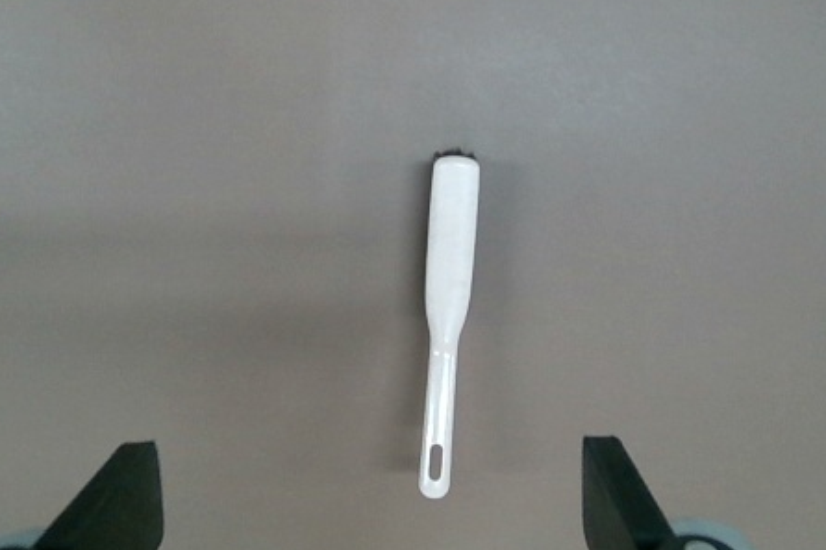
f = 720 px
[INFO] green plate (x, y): no green plate in this image
[INFO] brush in frame: true
